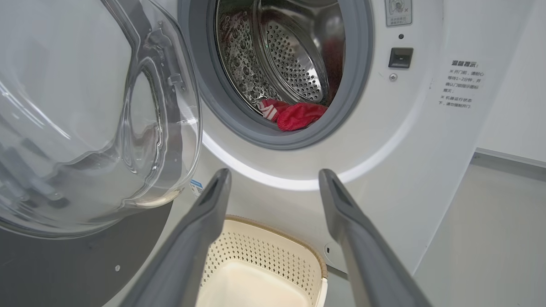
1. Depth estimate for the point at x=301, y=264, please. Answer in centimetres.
Around 44.4 centimetres
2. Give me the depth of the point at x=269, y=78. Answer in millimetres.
Around 726 millimetres
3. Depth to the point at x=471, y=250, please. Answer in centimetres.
Around 54.2 centimetres
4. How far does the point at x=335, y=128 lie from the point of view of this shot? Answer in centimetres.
Around 32.6 centimetres
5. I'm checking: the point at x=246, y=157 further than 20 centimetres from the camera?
Yep
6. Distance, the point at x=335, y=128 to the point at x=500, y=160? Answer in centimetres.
Around 84.7 centimetres
